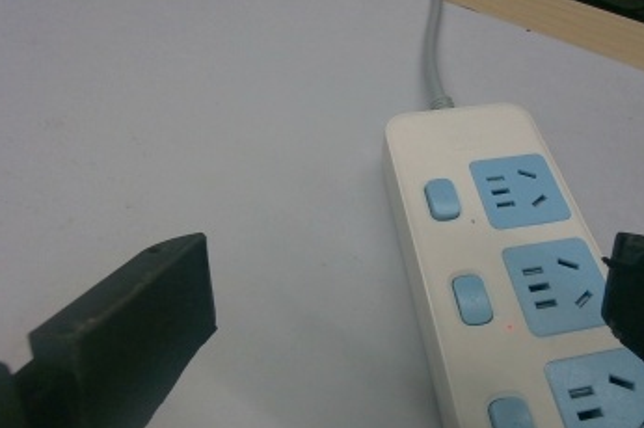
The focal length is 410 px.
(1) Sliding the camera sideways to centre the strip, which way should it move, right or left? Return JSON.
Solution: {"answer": "right"}
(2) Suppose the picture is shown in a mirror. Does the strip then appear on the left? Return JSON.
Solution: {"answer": "yes"}
